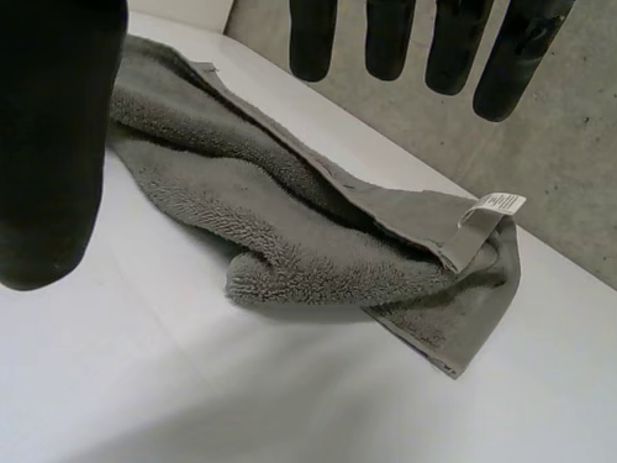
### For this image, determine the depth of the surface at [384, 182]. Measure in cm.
Roughly 59.1 cm.

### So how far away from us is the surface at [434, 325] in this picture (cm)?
Roughly 34.3 cm.

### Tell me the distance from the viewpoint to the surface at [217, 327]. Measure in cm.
Roughly 26.4 cm.

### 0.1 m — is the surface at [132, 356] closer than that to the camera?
No.

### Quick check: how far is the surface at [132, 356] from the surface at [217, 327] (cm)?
Roughly 4.9 cm.

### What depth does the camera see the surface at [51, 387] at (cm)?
Roughly 20.3 cm.

